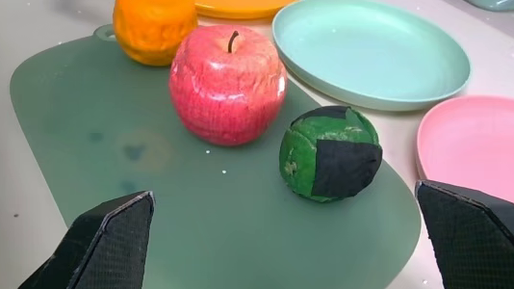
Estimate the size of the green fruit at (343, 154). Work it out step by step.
True span ≈ 5.9 cm
Opposite edges: (279, 154), (381, 154)
Span in pixels = 381 - 279 = 102 px
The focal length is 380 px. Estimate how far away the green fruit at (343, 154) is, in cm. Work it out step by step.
Depth = focal length * true span / span in pixels = 380 * 5.9 / 102 = 22.0 cm
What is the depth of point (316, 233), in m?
0.23
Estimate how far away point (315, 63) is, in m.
0.37
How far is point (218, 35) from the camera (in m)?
0.25
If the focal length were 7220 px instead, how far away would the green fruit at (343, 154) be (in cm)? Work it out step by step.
Depth = focal length * true span / span in pixels = 7220 * 5.9 / 102 = 417.6 cm
